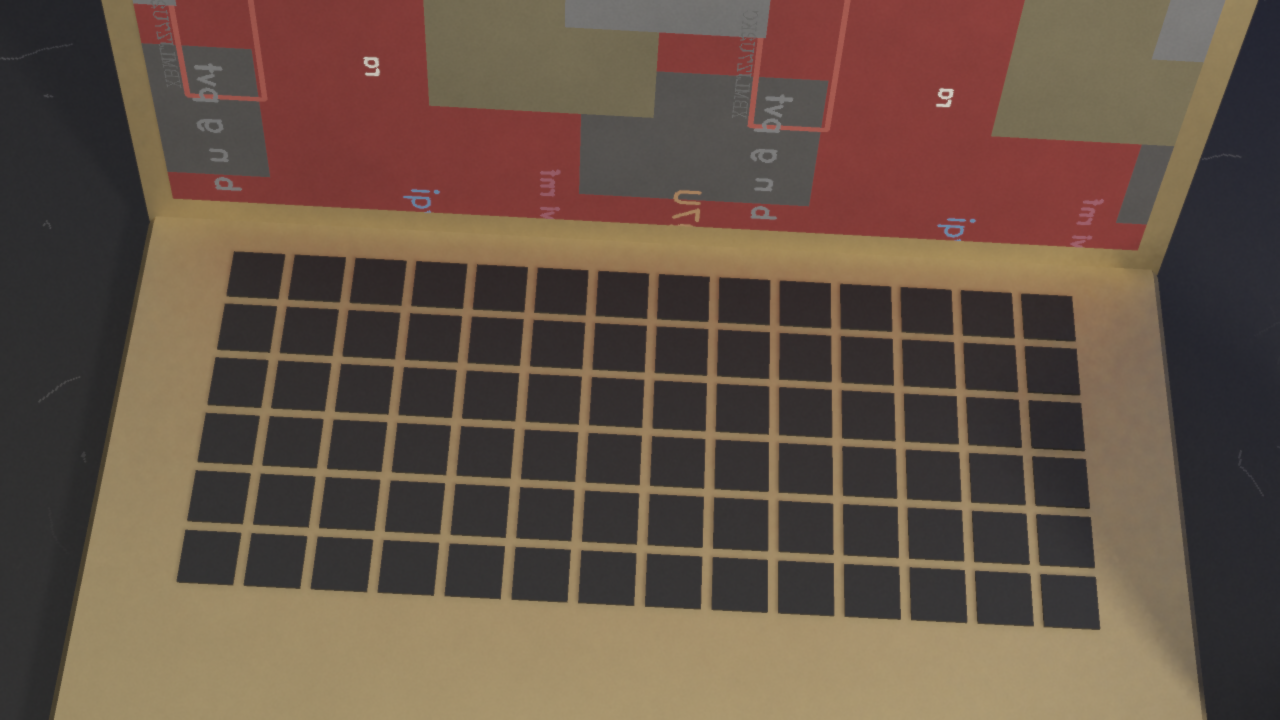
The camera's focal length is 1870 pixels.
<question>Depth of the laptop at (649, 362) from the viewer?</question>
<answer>572 millimeters</answer>
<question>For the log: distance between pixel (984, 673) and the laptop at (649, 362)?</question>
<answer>136 millimeters</answer>
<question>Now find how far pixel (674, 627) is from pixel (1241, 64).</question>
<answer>294 millimeters</answer>
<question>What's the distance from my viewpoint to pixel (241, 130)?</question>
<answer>561 millimeters</answer>
